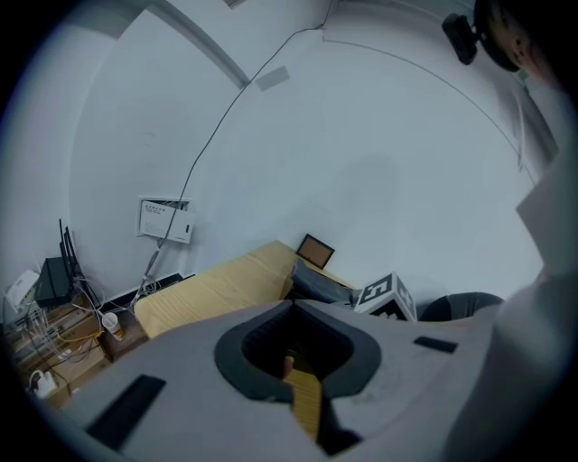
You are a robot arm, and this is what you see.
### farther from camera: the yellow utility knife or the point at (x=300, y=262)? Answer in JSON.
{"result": null}

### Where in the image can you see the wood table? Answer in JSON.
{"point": [218, 289]}

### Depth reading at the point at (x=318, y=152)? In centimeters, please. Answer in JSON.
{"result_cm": 58.0}

